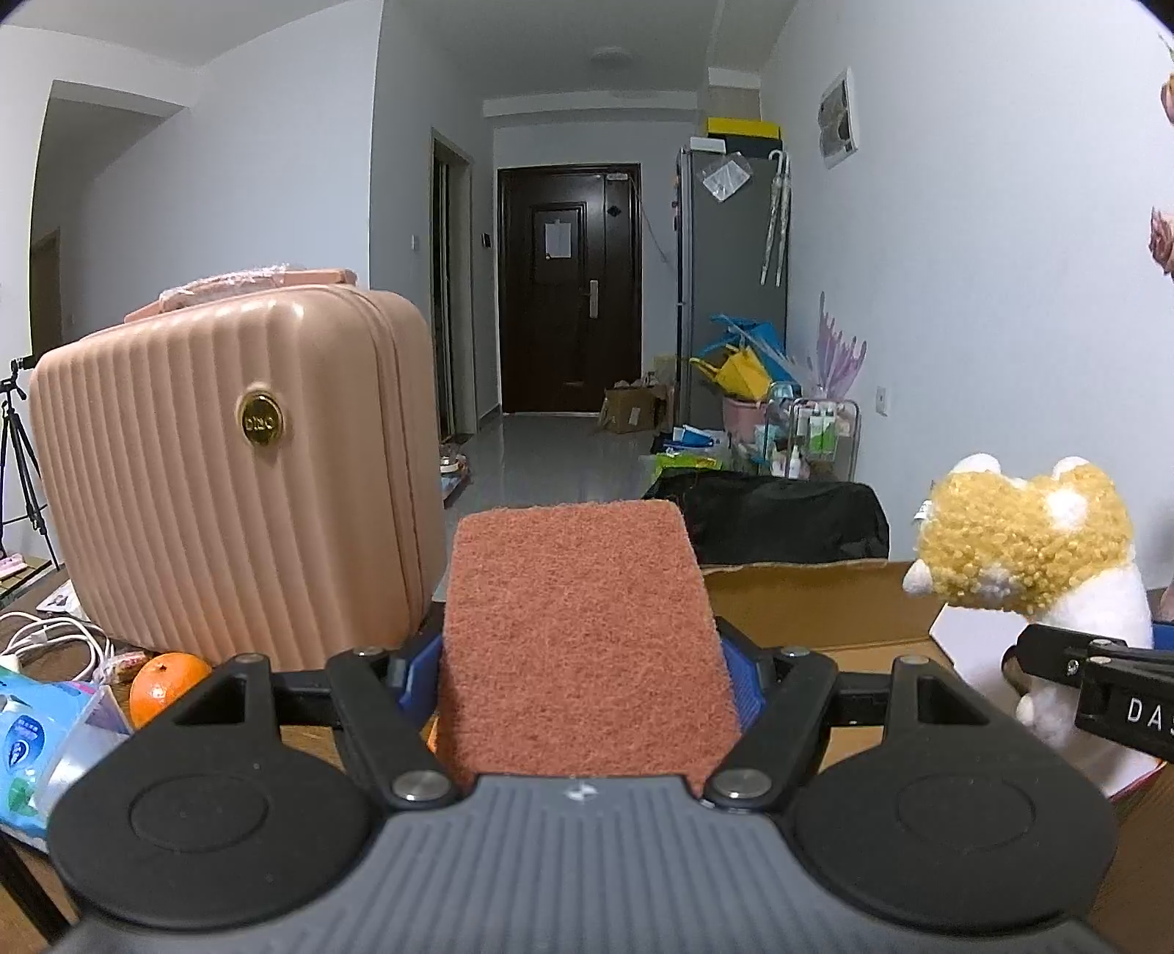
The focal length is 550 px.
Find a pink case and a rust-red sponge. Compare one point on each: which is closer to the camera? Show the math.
Pink case: pixel (213, 541), depth: about 25.0 cm
Rust-red sponge: pixel (585, 660), depth: about 12.1 cm
Compare the depths: 12.1 < 25.0
Closer to the camera: rust-red sponge
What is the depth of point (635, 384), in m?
4.086
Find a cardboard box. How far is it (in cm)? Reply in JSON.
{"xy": [845, 610], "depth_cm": 32.8}
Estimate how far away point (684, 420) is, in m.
2.856
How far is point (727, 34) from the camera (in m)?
2.155
